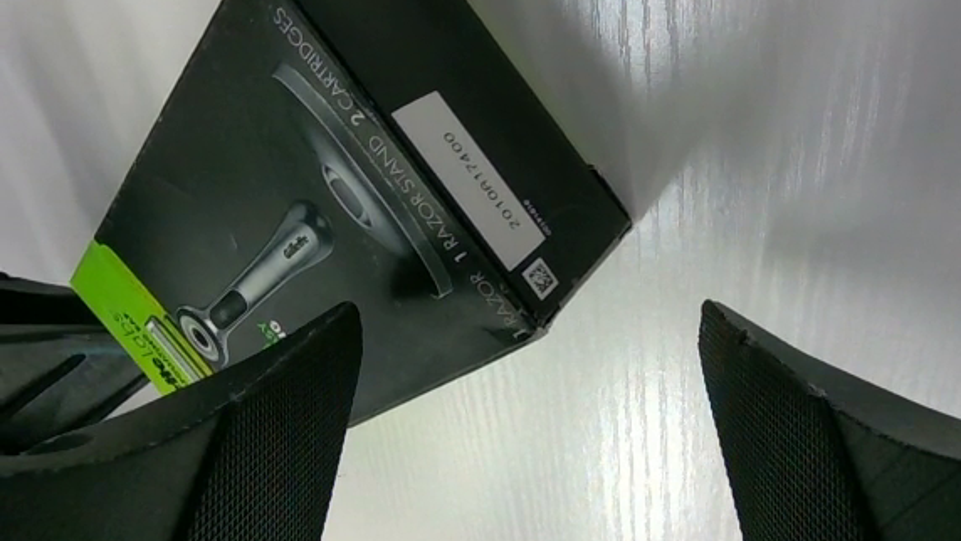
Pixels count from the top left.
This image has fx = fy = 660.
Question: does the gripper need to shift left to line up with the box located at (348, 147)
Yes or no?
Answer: Yes.

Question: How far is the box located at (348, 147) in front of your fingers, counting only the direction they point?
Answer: About 0.02 m.

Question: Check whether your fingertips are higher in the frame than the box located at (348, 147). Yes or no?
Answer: No.

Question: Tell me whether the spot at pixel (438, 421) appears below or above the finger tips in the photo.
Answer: Below.

